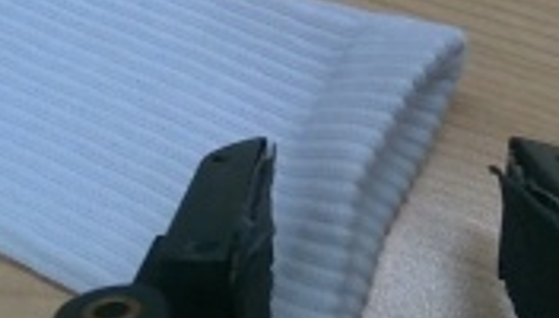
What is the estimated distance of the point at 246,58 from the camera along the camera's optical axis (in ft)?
0.472

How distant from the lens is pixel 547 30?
0.139 m

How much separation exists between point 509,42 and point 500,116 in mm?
17

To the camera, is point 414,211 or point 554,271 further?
point 414,211

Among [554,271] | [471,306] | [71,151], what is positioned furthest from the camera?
[71,151]

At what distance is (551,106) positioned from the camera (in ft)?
0.435

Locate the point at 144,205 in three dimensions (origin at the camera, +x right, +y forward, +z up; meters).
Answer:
(-0.025, 0.134, -0.009)

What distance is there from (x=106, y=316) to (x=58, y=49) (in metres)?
0.095

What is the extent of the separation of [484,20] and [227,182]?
0.081 meters

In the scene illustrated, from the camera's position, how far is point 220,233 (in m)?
0.075

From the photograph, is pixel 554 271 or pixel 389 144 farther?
pixel 389 144

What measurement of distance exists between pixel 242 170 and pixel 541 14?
0.279 feet

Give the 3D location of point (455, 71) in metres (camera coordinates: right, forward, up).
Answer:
(0.035, 0.133, 0.017)

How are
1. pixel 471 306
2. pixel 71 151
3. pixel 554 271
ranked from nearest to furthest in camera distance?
pixel 554 271
pixel 471 306
pixel 71 151

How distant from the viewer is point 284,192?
0.125 metres

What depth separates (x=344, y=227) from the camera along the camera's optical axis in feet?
0.389

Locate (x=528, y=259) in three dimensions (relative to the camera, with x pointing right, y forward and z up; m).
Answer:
(0.032, 0.086, -0.013)

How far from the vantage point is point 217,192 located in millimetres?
84

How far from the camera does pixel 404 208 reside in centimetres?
12.8

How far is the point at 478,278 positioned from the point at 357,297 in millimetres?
22

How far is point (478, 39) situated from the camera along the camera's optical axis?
0.460 feet

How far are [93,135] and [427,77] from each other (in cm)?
6.7

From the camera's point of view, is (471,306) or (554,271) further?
(471,306)
